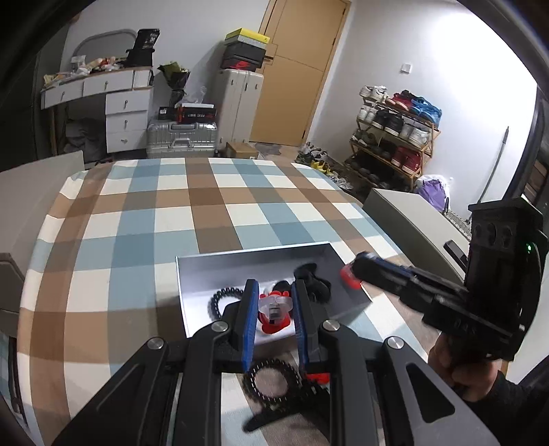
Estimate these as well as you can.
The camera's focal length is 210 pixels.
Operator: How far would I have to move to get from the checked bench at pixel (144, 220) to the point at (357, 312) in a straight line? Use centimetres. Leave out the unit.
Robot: 32.4
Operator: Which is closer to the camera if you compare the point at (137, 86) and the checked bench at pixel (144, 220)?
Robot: checked bench at pixel (144, 220)
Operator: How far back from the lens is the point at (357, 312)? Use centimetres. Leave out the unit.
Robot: 19.5
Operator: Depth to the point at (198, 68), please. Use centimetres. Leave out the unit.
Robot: 135.3
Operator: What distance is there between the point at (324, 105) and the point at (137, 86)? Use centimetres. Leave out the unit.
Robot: 197.7
